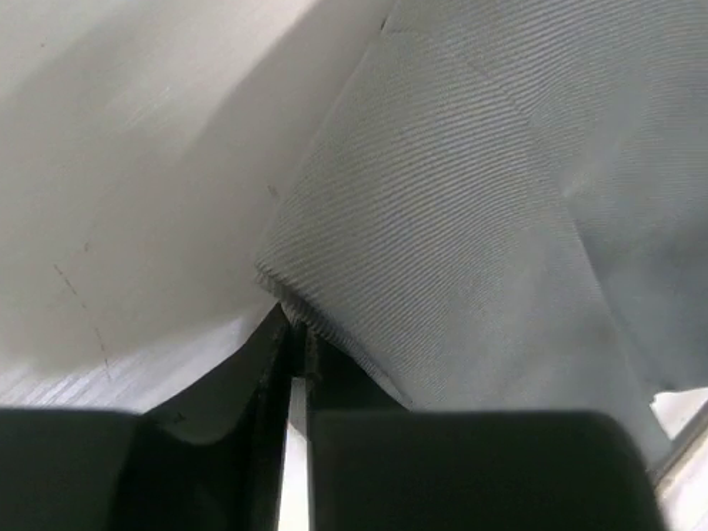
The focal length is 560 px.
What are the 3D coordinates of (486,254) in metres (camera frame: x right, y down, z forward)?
(0.029, -0.002, 0.127)

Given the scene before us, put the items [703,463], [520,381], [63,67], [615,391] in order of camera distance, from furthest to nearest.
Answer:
[703,463] → [615,391] → [520,381] → [63,67]

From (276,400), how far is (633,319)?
14.8cm

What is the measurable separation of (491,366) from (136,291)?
9.1 centimetres

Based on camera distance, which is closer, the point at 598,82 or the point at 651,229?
the point at 598,82

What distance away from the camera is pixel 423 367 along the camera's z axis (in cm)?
12.6

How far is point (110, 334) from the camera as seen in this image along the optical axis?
0.133m

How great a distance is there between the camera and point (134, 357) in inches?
5.45

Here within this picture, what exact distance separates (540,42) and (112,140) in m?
0.092

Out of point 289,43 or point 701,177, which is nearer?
point 289,43

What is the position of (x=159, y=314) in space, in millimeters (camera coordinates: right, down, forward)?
(-49, 12, 138)

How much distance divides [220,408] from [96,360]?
0.070 m

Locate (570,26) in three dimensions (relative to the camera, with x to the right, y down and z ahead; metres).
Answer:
(0.045, -0.050, 0.118)

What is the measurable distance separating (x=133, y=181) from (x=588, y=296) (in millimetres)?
124

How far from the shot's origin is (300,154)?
14.2cm

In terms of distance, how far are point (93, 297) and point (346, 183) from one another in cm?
6.6

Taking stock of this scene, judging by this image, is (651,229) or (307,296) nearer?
(307,296)

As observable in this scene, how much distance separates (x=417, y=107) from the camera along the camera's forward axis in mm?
111

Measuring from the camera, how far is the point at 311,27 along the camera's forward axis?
132 mm

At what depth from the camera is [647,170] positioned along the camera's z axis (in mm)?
155

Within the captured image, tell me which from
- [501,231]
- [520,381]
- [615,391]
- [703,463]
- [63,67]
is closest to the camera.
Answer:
[63,67]

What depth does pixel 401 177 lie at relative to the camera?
0.358ft

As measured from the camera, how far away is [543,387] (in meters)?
0.170
